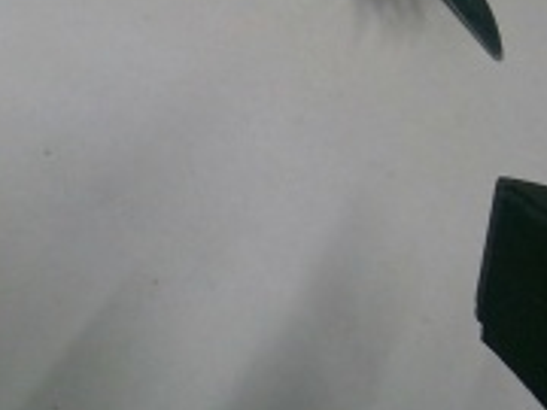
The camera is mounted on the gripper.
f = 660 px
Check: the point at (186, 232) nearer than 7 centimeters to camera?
no
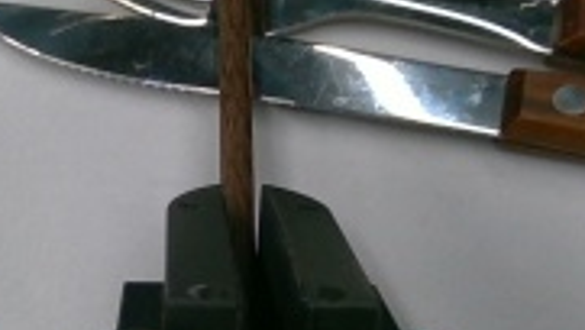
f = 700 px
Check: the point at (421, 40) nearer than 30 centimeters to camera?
yes
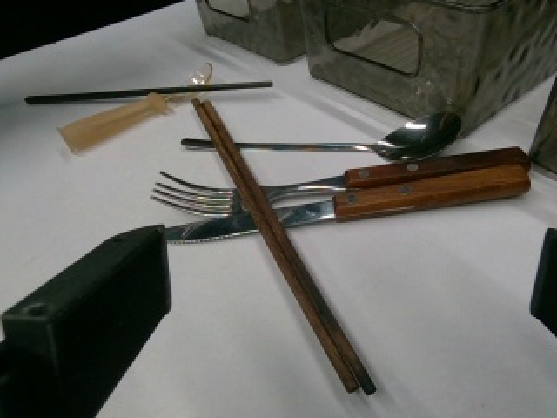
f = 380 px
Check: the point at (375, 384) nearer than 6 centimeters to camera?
no
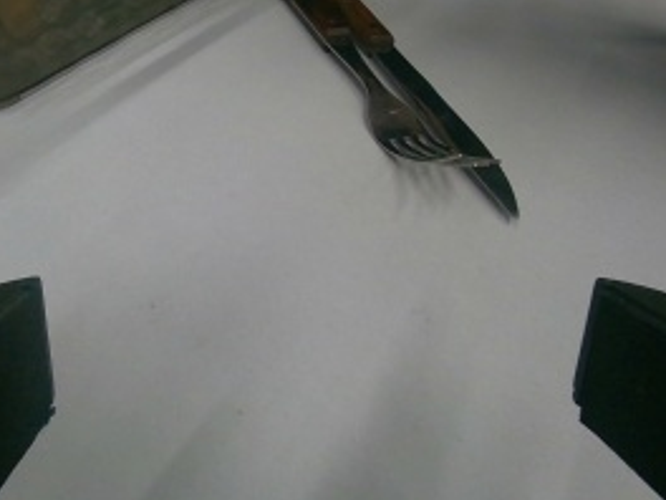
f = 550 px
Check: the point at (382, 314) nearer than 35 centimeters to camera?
yes
